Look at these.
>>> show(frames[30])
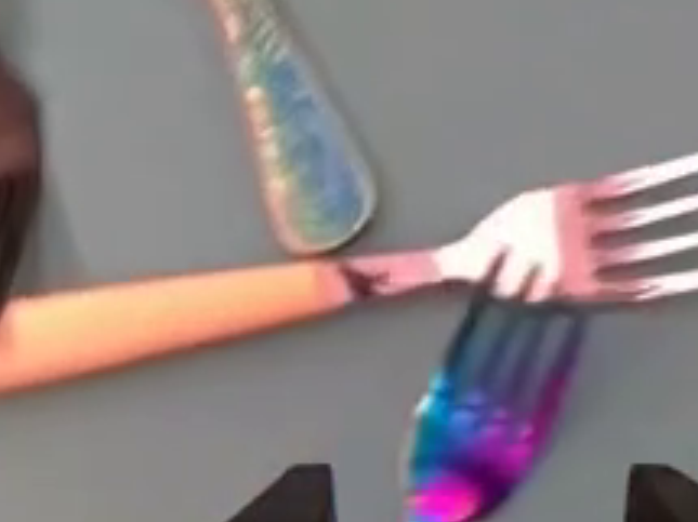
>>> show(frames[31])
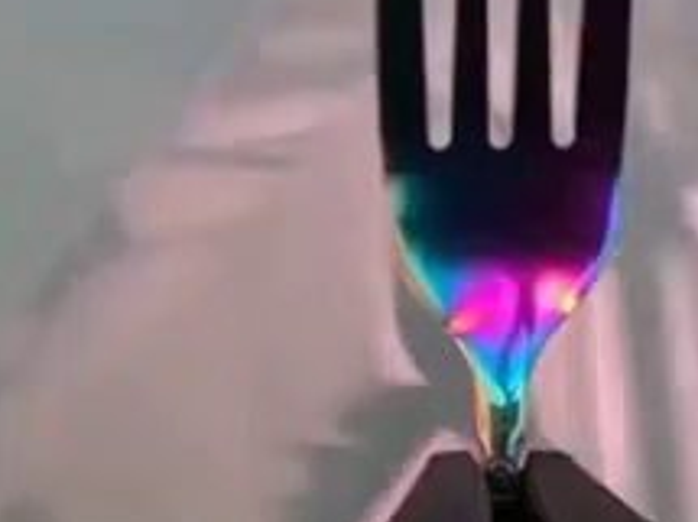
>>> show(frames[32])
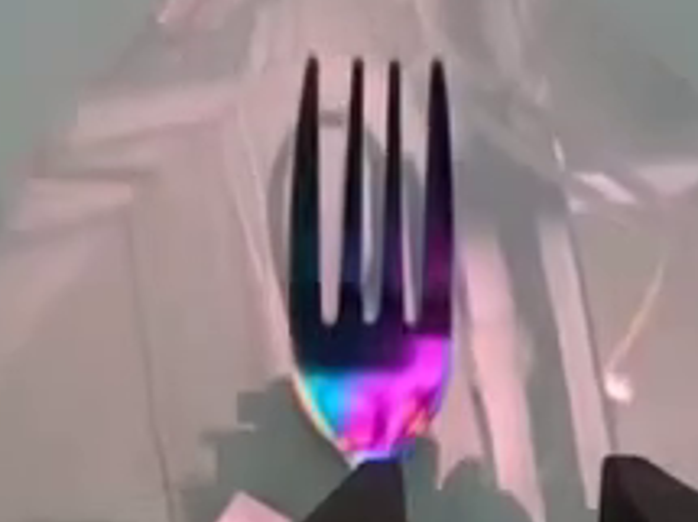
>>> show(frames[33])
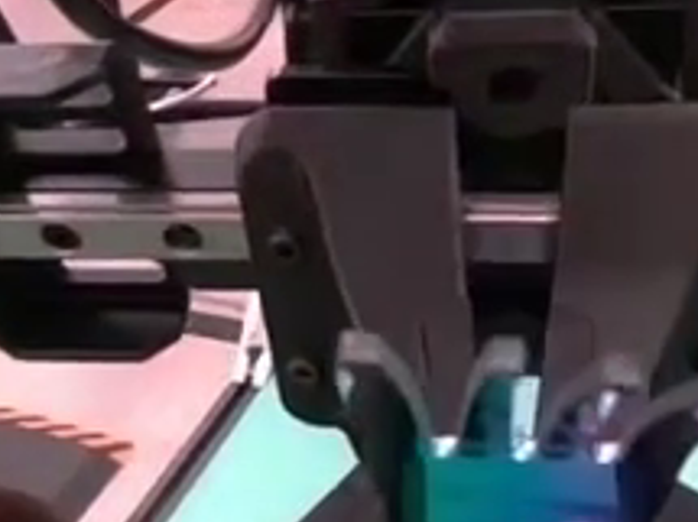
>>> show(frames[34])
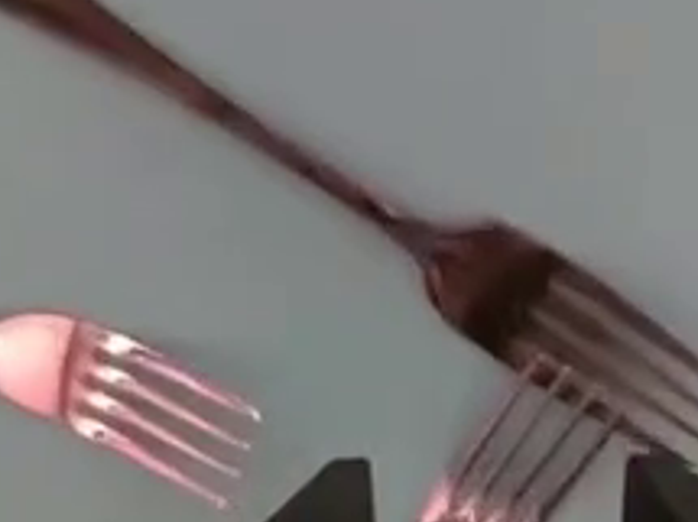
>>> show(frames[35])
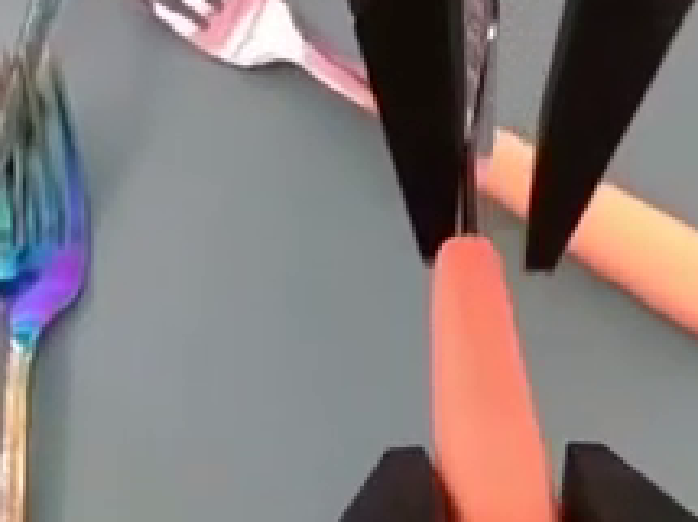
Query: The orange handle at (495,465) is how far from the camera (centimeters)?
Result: 9.5cm
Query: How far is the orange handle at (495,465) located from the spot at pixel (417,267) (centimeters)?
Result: 15.8cm
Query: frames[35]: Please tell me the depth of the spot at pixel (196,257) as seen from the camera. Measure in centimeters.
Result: 26.2cm
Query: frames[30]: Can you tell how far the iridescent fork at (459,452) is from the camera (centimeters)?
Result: 19.6cm
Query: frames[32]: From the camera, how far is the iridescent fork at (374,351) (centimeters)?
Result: 14.5cm
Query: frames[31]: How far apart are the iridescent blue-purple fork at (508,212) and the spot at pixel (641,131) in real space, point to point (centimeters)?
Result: 4.4cm
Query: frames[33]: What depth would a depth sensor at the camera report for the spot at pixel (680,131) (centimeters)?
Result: 13.7cm
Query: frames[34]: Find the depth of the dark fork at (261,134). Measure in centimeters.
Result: 22.6cm
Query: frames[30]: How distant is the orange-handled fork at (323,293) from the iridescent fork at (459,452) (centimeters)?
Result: 4.0cm
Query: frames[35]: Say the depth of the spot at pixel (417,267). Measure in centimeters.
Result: 25.2cm
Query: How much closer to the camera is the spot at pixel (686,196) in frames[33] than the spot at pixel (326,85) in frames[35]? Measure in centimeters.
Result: 13.4cm
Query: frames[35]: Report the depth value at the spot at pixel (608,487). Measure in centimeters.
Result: 9.3cm
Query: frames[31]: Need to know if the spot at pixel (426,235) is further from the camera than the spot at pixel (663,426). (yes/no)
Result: no
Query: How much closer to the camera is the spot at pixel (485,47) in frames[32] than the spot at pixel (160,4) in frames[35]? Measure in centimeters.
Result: 11.0cm
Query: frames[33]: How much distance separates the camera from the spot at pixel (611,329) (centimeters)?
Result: 13.1cm
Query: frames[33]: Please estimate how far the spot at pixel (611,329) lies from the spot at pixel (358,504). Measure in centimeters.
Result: 5.3cm
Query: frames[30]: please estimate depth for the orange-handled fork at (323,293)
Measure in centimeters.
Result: 20.3cm
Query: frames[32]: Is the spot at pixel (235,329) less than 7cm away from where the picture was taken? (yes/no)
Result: no
